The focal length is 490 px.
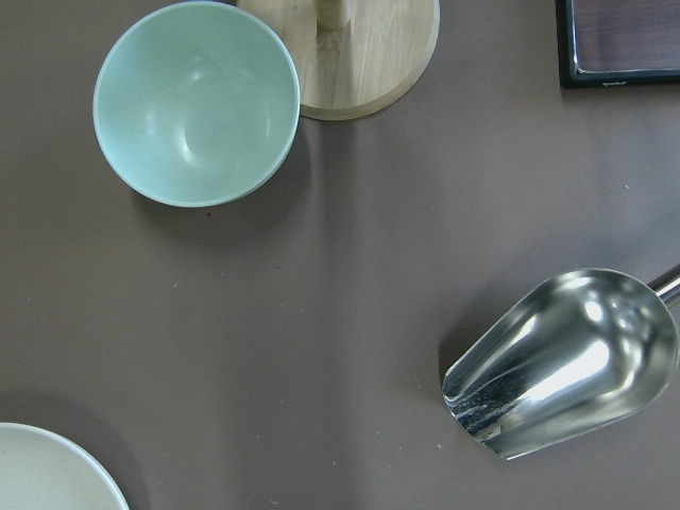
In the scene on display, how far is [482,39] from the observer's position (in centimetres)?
36.0

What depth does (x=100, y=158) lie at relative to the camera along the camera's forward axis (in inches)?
14.72

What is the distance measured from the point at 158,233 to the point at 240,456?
174 millimetres

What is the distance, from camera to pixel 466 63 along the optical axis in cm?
35.9

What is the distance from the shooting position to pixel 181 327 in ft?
1.187

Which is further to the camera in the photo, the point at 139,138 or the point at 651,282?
the point at 139,138

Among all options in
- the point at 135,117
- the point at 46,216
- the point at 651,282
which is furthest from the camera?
the point at 46,216

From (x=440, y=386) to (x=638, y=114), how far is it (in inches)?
9.42

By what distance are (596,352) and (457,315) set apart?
3.55 inches

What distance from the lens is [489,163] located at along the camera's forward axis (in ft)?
1.161

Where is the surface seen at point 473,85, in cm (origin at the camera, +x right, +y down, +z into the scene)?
(9.6, -12.2, 35.8)

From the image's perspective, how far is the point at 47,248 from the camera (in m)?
0.372

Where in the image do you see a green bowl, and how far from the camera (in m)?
(197,103), 0.359 m

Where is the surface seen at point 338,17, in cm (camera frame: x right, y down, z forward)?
(-0.2, -16.4, 34.2)

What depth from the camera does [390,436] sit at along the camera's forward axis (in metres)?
0.347

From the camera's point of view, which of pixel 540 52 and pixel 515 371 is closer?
pixel 515 371

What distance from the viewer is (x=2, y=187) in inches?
14.87

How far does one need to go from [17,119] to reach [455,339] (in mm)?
372
